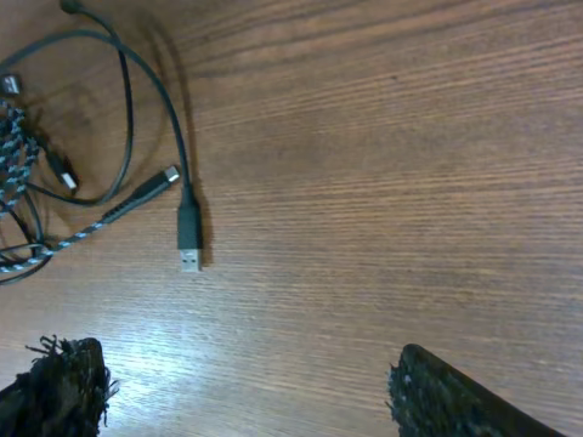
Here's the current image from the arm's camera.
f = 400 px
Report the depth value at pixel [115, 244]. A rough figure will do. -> It's about 259 millimeters away.
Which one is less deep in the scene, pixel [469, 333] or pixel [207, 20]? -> Pretty sure it's pixel [469, 333].
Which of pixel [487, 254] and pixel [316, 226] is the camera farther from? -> Pixel [316, 226] is more distant.
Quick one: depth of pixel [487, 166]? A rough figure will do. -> Estimated at 172 millimeters.
